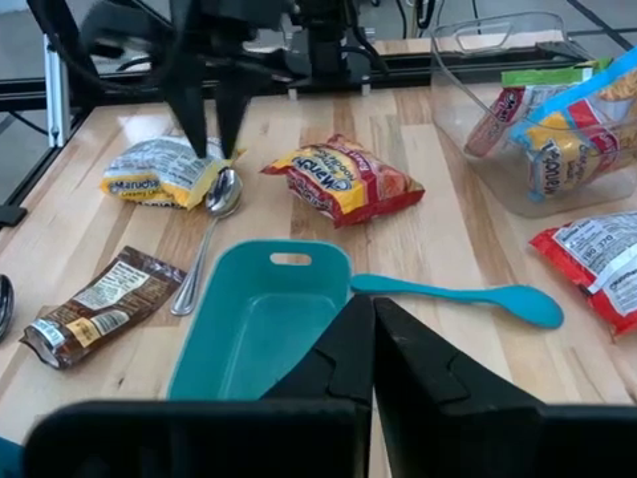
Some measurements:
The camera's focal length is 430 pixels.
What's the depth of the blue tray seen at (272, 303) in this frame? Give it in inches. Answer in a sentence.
The estimated depth of the blue tray seen at (272, 303) from the camera is 14.5 in.
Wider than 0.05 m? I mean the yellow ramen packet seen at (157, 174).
yes
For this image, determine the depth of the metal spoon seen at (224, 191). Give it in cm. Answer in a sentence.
From the lens, the metal spoon seen at (224, 191) is about 46.0 cm away.
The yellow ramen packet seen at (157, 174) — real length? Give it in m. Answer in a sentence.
Based on the photo, the length of the yellow ramen packet seen at (157, 174) is estimated at 0.124 m.
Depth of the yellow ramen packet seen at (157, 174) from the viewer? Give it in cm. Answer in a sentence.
From where the picture was taken, the yellow ramen packet seen at (157, 174) is about 45.3 cm away.
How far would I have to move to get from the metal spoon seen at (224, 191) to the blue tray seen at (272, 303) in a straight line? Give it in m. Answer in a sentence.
The direct distance between the metal spoon seen at (224, 191) and the blue tray seen at (272, 303) works out to 0.153 m.
